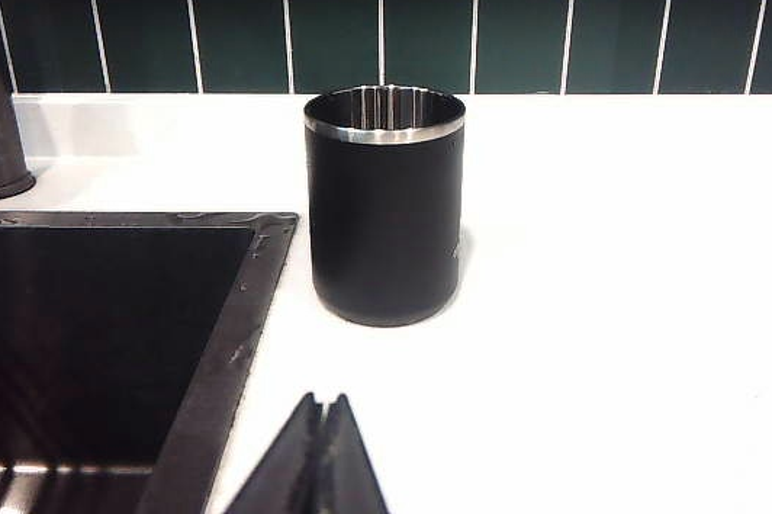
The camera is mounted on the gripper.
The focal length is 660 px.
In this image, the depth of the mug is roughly 321 mm.
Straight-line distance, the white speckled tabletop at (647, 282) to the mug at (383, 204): 177 mm.
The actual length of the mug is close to 134 mm.
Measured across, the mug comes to 80 mm.
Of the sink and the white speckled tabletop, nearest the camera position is the white speckled tabletop.
